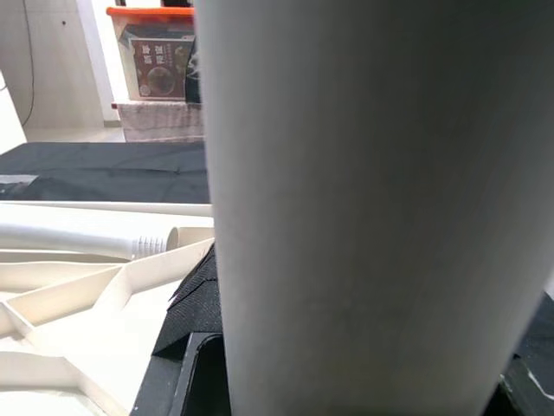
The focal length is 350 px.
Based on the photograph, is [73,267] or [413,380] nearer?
[413,380]

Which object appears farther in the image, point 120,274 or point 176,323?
point 120,274

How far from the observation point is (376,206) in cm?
4.2

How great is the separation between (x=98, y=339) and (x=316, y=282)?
10.77 inches

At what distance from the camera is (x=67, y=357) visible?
23.0 centimetres

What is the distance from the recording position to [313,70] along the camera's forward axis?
0.038 metres

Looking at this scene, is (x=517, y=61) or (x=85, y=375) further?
(x=85, y=375)

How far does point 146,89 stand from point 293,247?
48.81 inches

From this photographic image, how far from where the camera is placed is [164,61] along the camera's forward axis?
43.18 inches

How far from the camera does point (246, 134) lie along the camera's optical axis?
44 millimetres

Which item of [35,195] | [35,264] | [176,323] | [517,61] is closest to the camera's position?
[517,61]

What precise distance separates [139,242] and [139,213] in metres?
0.060

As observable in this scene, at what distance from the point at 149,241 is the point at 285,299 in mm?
311

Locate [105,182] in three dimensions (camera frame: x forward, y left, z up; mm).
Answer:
(551, 270, 33)

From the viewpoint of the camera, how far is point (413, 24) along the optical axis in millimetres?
34

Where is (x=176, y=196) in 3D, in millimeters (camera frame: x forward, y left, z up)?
(506, 145, 10)

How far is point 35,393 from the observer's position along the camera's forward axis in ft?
0.747

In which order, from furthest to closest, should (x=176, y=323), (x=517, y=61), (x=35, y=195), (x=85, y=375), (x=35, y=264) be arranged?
(x=35, y=195), (x=35, y=264), (x=85, y=375), (x=176, y=323), (x=517, y=61)

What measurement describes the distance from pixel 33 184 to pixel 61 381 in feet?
1.360

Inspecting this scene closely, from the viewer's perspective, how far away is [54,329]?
0.272 metres

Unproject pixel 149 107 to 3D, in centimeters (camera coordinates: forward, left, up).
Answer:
(114.1, 41.4, 31.0)

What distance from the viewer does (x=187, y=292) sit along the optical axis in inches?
2.81
